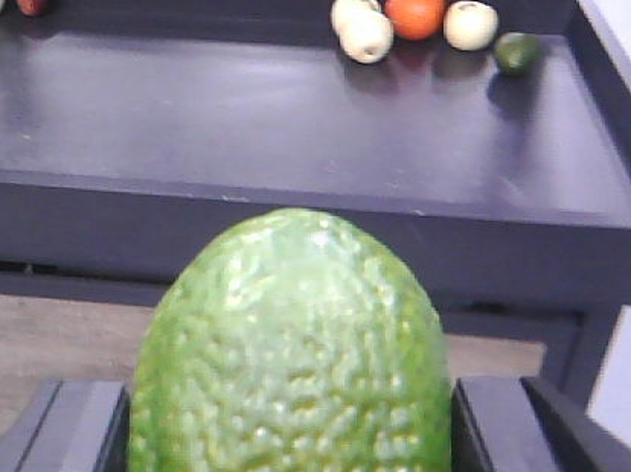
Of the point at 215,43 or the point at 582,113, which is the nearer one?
the point at 582,113

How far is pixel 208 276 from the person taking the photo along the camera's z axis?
0.391 ft

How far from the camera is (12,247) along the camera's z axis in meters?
0.837

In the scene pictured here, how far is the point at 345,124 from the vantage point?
105.9 centimetres

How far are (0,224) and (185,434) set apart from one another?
31.15 inches

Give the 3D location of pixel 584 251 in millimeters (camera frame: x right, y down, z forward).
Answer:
(269, 16, 765)

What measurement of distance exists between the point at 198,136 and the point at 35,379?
407mm

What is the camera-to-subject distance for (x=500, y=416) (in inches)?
4.14

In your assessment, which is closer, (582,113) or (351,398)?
(351,398)

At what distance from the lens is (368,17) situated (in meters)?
1.206

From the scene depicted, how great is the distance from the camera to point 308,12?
4.520ft

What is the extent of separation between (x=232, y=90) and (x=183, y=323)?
105.8 cm

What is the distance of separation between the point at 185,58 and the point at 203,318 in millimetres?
1185

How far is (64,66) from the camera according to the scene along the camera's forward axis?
1197 millimetres

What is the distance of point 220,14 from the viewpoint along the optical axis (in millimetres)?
1392

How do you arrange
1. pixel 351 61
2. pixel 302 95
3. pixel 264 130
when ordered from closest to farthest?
1. pixel 264 130
2. pixel 302 95
3. pixel 351 61

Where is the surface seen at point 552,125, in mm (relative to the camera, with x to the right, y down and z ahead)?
(332, -156, 1068)

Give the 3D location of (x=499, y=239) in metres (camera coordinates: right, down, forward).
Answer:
(0.185, 0.004, 0.767)

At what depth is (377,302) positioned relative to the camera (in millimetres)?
114

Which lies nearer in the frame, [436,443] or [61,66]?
[436,443]

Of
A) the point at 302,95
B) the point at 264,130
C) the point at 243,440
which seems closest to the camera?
the point at 243,440

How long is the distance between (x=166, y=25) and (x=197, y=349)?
1338 mm

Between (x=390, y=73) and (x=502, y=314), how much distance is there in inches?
18.31
